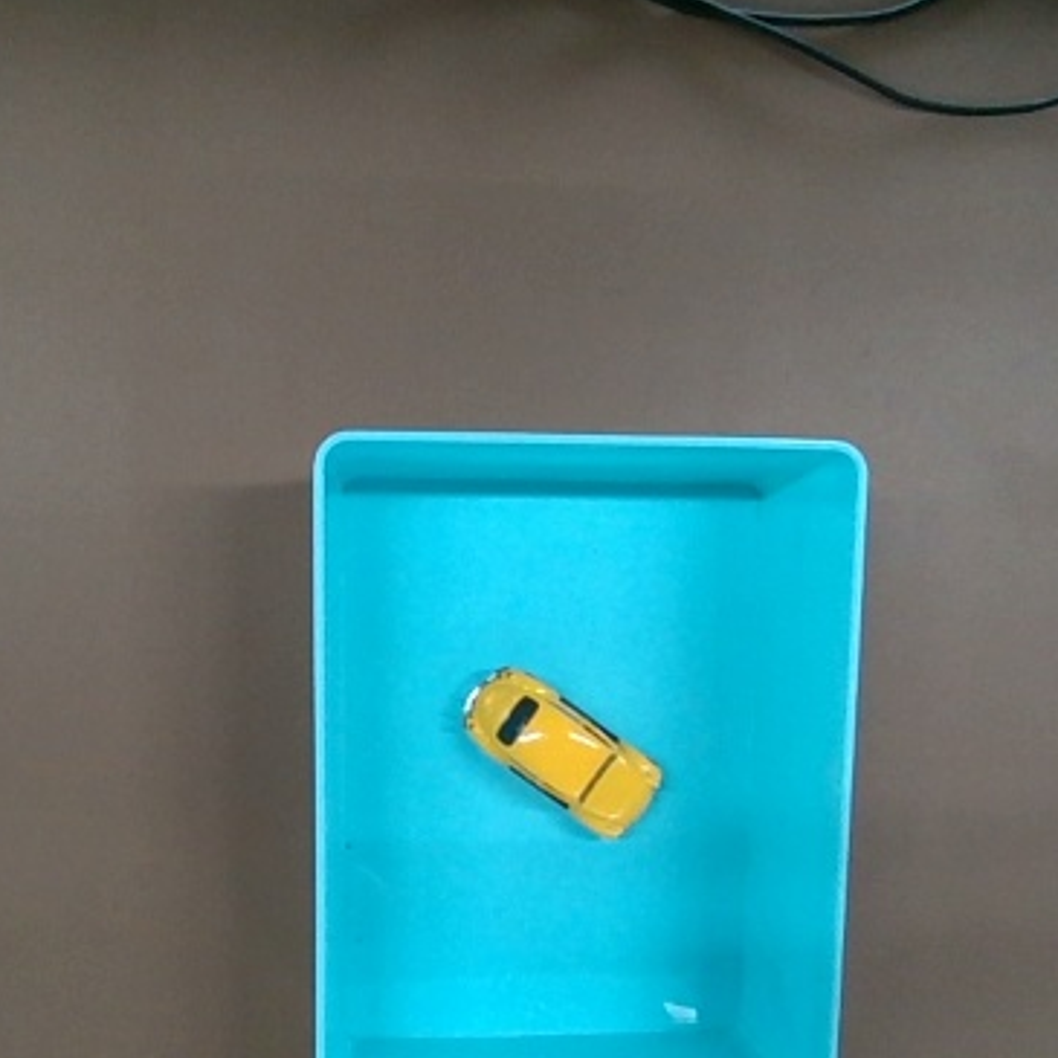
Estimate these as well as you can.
**Question:** Compared to 20 millimeters, is the car at (560, 757) wider?
**Answer:** yes

**Question:** How long is the car at (560, 757) physically? Tell me briefly.
**Answer:** Somewhere around 104 millimeters.

**Question:** Could you estimate how far the bin at (586, 447) is from the camera? Tell me briefly.
**Answer:** Estimated at 489 millimeters.

